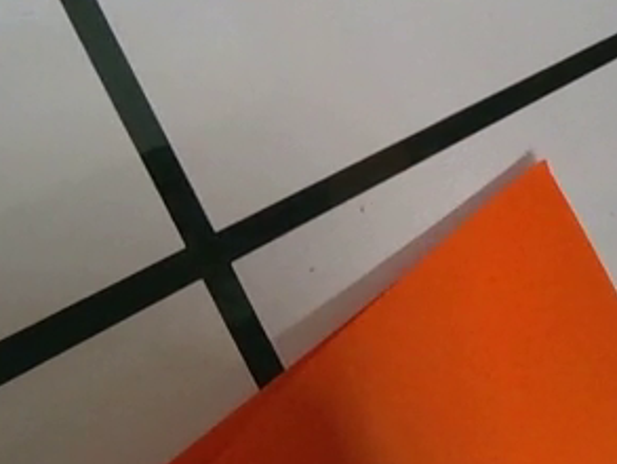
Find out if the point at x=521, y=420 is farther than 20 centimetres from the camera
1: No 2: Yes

1

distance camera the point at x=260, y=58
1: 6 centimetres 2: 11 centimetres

2

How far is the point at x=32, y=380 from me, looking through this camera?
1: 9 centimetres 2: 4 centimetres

1

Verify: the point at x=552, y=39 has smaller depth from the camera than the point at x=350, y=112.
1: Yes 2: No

2

